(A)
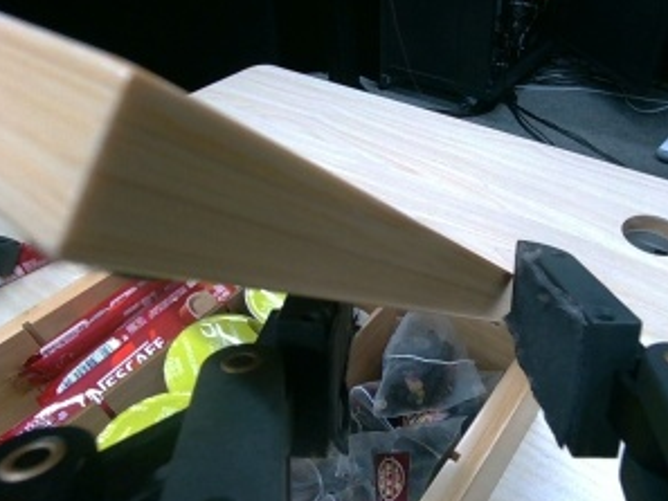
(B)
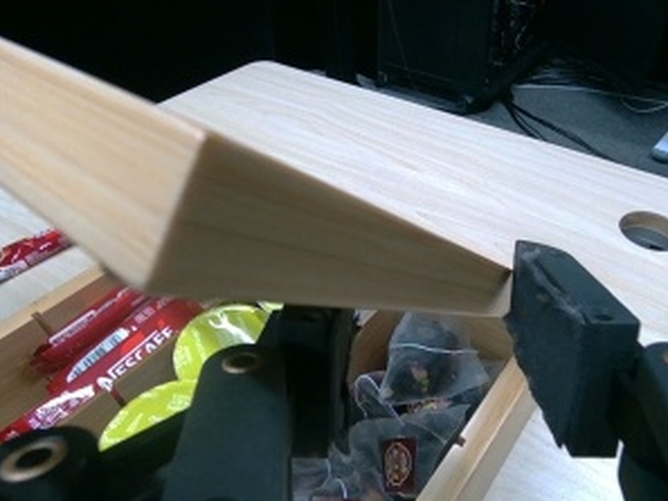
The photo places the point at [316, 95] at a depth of 60 centimetres.
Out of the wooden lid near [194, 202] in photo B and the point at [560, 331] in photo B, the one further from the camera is the point at [560, 331] in photo B.
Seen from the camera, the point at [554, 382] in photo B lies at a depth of 8 centimetres.
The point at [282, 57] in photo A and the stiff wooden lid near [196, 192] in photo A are 183 centimetres apart.
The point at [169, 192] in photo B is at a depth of 4 centimetres.
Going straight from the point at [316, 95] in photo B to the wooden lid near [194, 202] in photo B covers 59 centimetres.
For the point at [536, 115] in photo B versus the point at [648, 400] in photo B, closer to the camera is the point at [648, 400] in photo B.
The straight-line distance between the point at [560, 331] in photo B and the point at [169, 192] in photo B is 6 centimetres.
